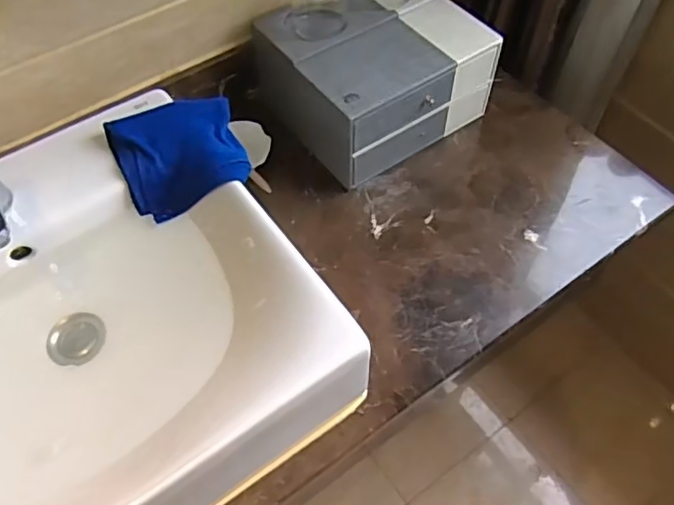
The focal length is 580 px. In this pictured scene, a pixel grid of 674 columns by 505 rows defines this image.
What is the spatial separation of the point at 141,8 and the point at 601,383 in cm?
126.2

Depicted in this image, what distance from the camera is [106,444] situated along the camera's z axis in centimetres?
53.2

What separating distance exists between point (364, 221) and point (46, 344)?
39.9 centimetres

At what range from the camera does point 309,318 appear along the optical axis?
556 mm

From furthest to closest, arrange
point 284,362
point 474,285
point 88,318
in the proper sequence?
point 474,285, point 88,318, point 284,362

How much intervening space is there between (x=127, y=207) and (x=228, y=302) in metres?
0.166

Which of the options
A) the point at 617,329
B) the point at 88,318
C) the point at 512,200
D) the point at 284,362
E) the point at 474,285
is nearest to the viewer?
the point at 284,362

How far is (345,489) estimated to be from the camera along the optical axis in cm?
118.4

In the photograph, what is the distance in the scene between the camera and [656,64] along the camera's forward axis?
3.168ft

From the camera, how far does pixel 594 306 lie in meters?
1.362

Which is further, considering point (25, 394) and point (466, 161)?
point (466, 161)

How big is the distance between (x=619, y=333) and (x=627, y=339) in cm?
2.0

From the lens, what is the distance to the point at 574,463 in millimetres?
1249

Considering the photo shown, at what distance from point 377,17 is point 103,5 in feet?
1.155

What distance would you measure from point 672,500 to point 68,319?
1.234 m

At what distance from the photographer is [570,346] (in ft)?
4.659

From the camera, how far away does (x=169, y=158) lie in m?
0.646

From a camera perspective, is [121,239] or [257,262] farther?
[121,239]

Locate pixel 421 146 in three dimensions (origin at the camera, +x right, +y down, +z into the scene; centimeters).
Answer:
(11.9, -15.0, 82.5)

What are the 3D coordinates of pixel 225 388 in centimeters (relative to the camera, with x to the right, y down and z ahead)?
(-10.4, 12.6, 54.3)

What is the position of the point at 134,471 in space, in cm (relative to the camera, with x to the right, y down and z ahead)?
(-17.4, 18.9, 50.1)

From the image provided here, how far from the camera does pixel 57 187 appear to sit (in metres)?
0.639

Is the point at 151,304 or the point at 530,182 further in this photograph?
the point at 530,182
